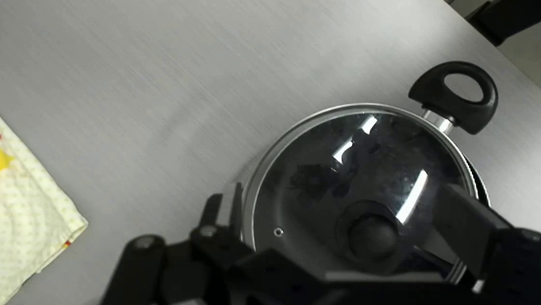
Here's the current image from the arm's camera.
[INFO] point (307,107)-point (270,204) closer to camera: point (270,204)
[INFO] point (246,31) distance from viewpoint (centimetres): 48.5
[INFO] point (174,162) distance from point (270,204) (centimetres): 18.8
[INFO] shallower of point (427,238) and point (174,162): point (427,238)
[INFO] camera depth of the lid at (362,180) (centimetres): 37.2
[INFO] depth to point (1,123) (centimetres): 52.7
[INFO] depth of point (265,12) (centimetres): 48.1
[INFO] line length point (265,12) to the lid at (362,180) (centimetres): 26.6
